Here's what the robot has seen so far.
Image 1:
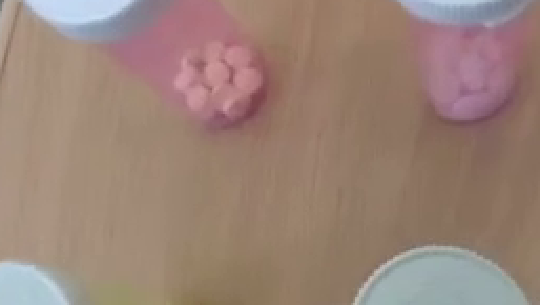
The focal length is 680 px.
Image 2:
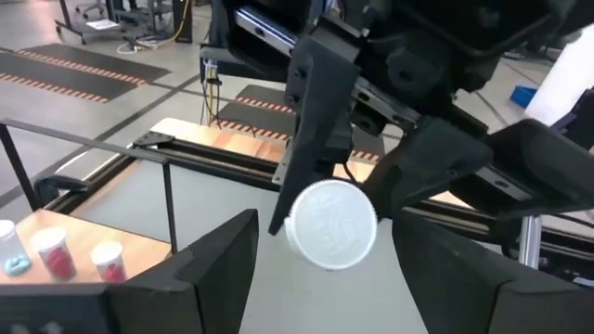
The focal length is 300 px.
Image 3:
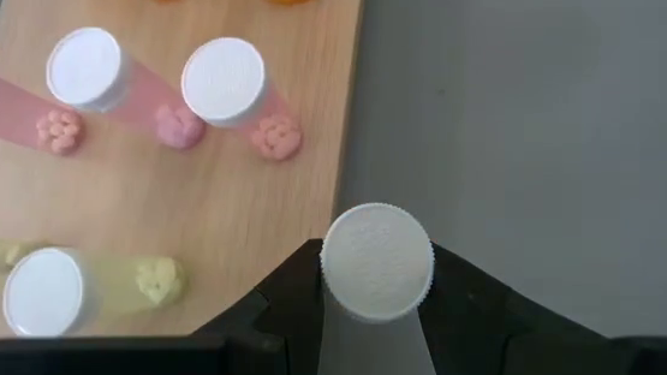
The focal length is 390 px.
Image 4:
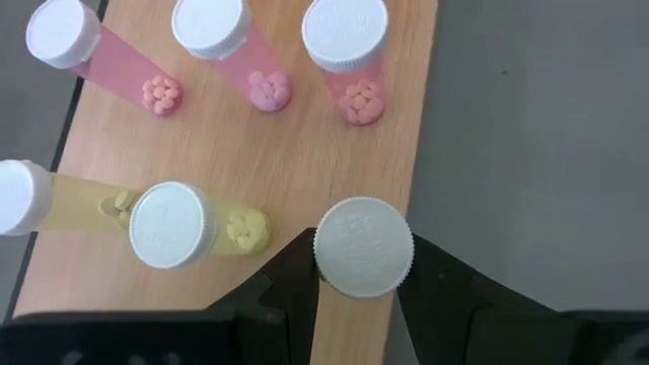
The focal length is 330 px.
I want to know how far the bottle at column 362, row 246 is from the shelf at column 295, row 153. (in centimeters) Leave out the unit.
8.0
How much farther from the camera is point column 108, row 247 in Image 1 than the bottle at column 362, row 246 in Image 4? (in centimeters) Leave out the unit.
8.3
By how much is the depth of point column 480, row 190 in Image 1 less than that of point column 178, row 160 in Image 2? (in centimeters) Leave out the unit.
46.0
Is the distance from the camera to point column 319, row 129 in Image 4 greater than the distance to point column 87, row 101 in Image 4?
no
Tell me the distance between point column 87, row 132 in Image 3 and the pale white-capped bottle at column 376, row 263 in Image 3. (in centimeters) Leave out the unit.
17.0
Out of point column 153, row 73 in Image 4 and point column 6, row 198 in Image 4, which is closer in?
point column 6, row 198 in Image 4
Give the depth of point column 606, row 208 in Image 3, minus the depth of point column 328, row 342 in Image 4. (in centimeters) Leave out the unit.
4.6
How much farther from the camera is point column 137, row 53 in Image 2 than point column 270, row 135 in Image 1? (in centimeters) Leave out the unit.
371.6
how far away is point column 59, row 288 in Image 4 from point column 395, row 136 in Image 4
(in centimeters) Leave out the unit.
19.6
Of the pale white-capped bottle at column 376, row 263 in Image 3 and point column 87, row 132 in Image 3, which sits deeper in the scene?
point column 87, row 132 in Image 3
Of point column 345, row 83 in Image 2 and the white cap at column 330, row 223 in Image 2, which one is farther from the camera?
point column 345, row 83 in Image 2
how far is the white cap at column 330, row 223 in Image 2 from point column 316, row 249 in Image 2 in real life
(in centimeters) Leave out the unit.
0.9
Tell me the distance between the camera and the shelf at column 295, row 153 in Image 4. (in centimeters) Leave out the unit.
15.9
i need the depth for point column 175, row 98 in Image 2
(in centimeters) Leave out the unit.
299.9
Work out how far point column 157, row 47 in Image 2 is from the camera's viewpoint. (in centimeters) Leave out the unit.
412.4
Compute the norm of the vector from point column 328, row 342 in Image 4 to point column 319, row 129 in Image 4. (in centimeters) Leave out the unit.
9.6
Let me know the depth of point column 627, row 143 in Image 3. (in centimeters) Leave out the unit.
19.1
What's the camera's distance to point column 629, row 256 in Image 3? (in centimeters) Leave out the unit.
18.2
